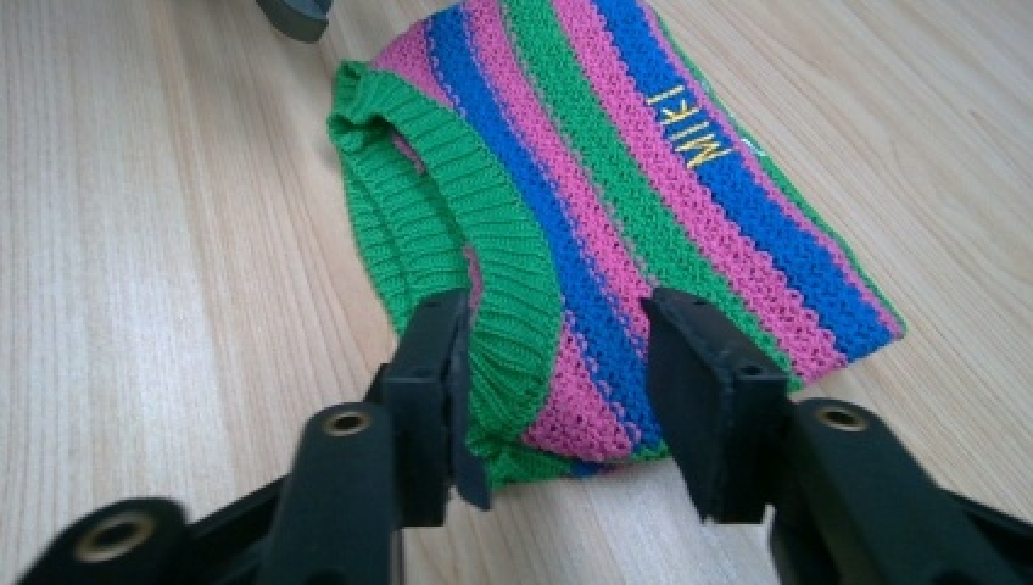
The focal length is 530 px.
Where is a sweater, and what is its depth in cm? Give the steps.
Position in the image: (610, 208)
Opposite edges: (391, 313), (749, 135)
Span in pixels = √((749 − 391)² + (313 − 135)²) = 400 px
Physical span ≈ 12.2 cm
Depth = focal length × physical span ÷ span in pixels = 530 × 12.2 ÷ 400 = 16.2 cm
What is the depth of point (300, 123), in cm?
17.9
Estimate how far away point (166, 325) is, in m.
0.139
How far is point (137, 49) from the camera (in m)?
0.185
